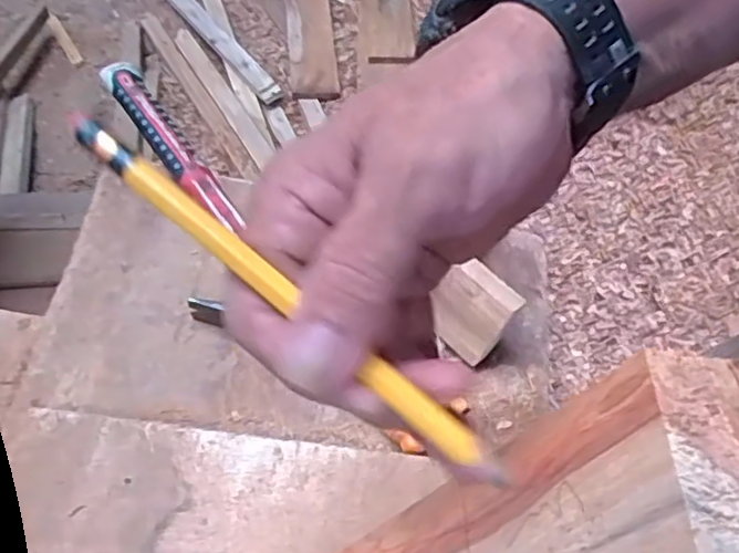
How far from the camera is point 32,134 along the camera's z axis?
5.050 ft

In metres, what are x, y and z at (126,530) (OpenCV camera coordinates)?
(-0.167, 0.175, 0.495)

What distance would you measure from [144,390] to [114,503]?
0.093 meters

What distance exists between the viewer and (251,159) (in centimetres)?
149.8

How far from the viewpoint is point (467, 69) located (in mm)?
206

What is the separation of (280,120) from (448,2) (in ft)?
4.513

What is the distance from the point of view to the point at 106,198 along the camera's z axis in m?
0.645

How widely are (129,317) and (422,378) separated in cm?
43.7

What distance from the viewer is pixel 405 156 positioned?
190 millimetres

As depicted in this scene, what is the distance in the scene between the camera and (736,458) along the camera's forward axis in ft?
0.554

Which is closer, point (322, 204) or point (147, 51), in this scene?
point (322, 204)

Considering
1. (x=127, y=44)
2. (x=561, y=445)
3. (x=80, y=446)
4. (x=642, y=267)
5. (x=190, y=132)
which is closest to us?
(x=561, y=445)

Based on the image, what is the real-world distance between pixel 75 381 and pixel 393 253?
1.462 ft

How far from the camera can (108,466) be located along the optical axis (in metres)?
0.515

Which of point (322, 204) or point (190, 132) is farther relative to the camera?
point (190, 132)

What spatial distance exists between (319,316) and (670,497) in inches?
3.80

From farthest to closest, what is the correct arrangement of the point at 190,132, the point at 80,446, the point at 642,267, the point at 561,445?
the point at 190,132 > the point at 642,267 > the point at 80,446 > the point at 561,445

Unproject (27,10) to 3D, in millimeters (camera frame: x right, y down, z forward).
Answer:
(-832, -647, 1749)

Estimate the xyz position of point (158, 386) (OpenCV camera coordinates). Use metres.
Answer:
(-0.166, 0.087, 0.567)

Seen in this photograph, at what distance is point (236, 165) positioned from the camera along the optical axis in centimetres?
151.3

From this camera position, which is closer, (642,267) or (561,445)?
(561,445)

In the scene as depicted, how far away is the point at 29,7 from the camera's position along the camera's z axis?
1.752m

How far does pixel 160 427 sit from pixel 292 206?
372 mm
